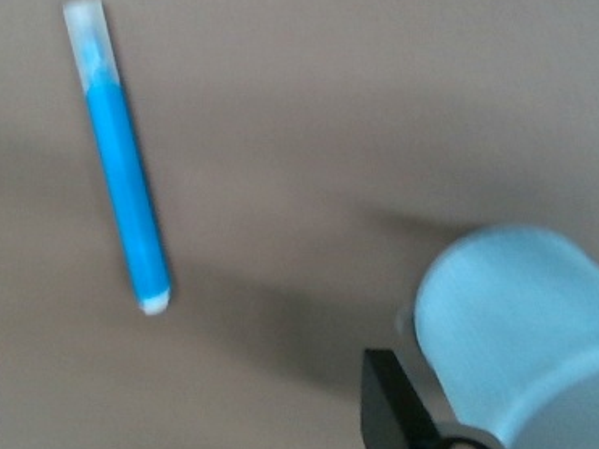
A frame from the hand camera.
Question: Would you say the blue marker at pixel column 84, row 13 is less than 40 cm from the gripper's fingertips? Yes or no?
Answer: yes

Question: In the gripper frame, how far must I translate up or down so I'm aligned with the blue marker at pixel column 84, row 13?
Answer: 9.8 cm up

